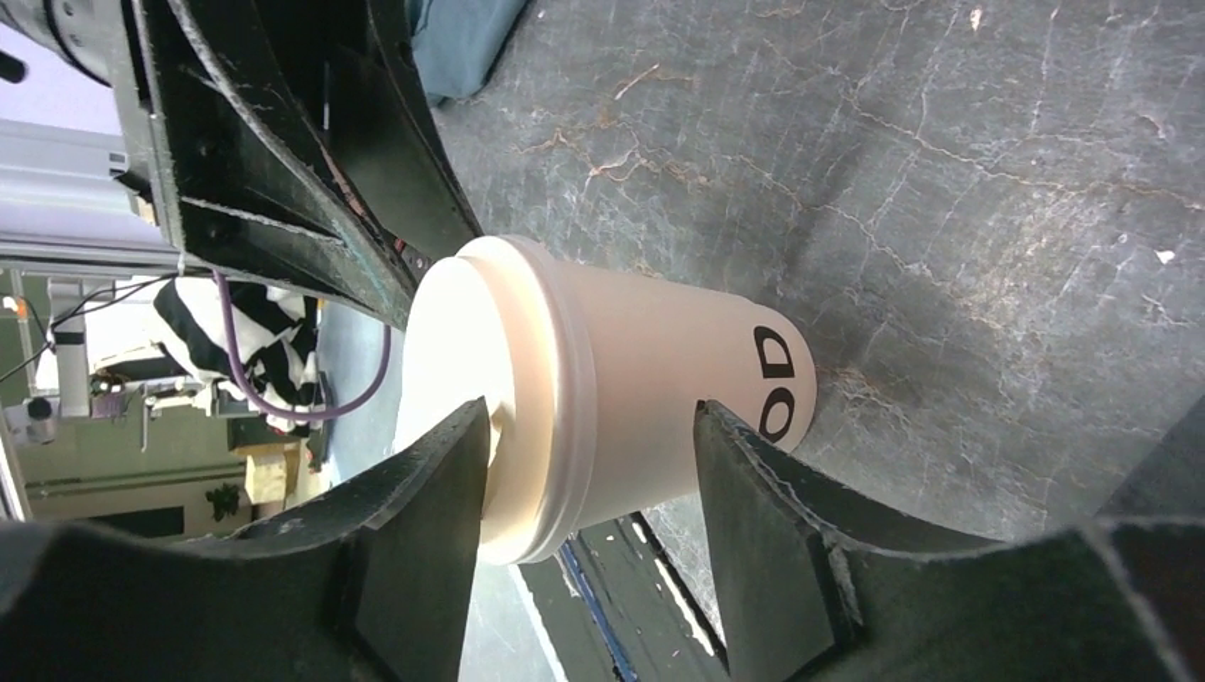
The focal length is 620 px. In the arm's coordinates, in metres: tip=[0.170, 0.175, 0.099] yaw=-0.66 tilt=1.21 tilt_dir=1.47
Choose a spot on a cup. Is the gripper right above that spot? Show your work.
Cup: pixel (591, 348)
Going straight down, the gripper lands at: (592, 412)
Offset right in the image ≈ 0.003 m
Offset up in the image ≈ 0.015 m
Image right, in the arm's axes = (cos(yaw), sin(yaw)) = (cos(-0.66), sin(-0.66)) = (0.790, -0.613)
Image up, in the arm's axes = (-sin(yaw), cos(yaw)) = (0.613, 0.790)
Move = offset right × image right + offset up × image up = 0.003 × (0.790, -0.613) + 0.015 × (0.613, 0.790) = (0.012, 0.010) m
Target = tip + move = (0.170, 0.175) + (0.012, 0.010) = (0.182, 0.185) m
Length of the move = √(0.012² + 0.010²) = 0.016 m
Lined up (within 0.02 m)? 0.016 < 0.02, so yes
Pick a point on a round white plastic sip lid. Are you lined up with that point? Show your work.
Round white plastic sip lid: pixel (495, 330)
Going straight down, the gripper lands at: (592, 412)
Offset right in the image ≈ -0.008 m
Offset up in the image ≈ 0.019 m
Image right, in the arm's axes = (cos(yaw), sin(yaw)) = (cos(-0.66), sin(-0.66)) = (0.790, -0.613)
Image up, in the arm's axes = (-sin(yaw), cos(yaw)) = (0.613, 0.790)
Move = offset right × image right + offset up × image up = -0.008 × (0.790, -0.613) + 0.019 × (0.613, 0.790) = (0.005, 0.020) m
Target = tip + move = (0.170, 0.175) + (0.005, 0.020) = (0.175, 0.195) m
Length of the move = √(0.005² + 0.020²) = 0.021 m
Lined up (within 0.02 m)? 0.021 ≥ 0.02, so no
